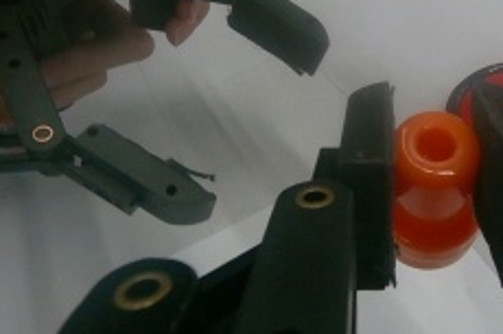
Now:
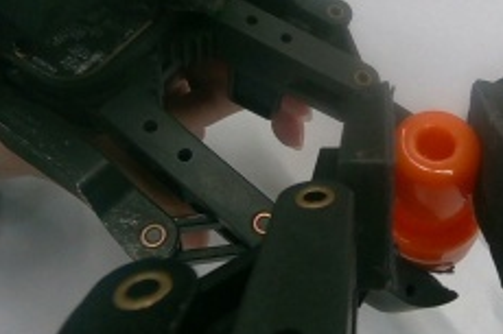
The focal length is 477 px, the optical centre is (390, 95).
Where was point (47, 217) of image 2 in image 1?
[33, 203]
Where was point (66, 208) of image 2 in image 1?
[52, 195]
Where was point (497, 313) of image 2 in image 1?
[468, 291]
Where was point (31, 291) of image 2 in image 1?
[18, 275]
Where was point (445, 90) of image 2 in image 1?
[425, 81]
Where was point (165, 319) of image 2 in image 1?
on the gripper
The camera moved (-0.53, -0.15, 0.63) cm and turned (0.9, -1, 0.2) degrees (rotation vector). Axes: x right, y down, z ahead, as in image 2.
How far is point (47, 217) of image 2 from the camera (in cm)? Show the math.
In image 1: (33, 203)
Lens distortion: small
With the camera's turn undone = (33, 203) rotated by (-0.9, 1, -0.2) degrees = (45, 211)
Parallax in y = 211 - 217 = -6 px, too small to triangulate
Depth ≈ 23.7 cm
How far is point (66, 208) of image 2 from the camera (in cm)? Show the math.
In image 1: (52, 195)
Lens distortion: small
With the camera's turn undone = (52, 195) rotated by (-0.9, 1, -0.2) degrees = (64, 203)
Parallax in y = 203 - 208 = -5 px, too small to triangulate
Depth ≈ 24.0 cm
